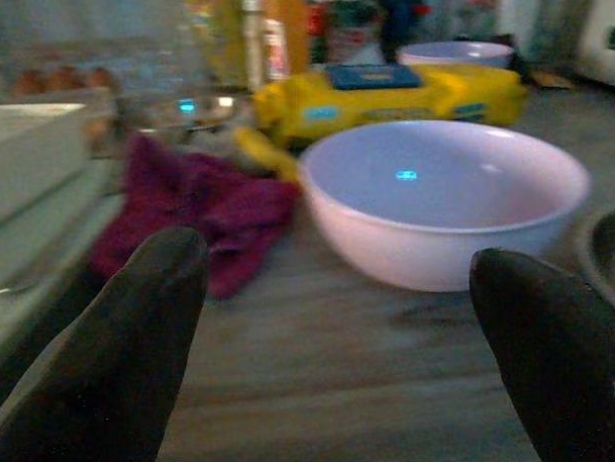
Let me know the depth of the spot at pixel (x=428, y=328). In cm, please. Just the number.
19.1

the camera and the crumpled purple cloth seen at (x=192, y=214) more than 40 cm apart? Yes or no?
No.

Depth to the spot at pixel (x=357, y=377), please. In cm, please. Just the number.
17.2

